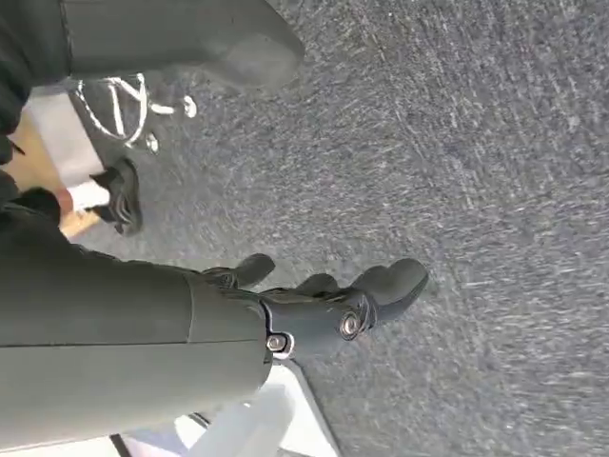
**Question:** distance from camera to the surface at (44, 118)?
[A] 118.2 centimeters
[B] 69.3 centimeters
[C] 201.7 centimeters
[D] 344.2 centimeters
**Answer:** [A]

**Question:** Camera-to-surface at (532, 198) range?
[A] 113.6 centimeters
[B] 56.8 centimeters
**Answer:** [B]

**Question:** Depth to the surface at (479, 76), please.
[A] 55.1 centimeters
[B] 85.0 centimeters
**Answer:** [A]

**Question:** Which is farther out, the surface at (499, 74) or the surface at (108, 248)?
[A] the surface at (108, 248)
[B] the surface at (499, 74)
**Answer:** [A]

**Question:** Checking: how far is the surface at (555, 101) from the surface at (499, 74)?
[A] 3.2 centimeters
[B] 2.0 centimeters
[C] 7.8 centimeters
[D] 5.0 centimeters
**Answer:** [C]

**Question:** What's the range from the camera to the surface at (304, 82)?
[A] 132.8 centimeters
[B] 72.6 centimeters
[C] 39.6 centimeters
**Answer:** [B]

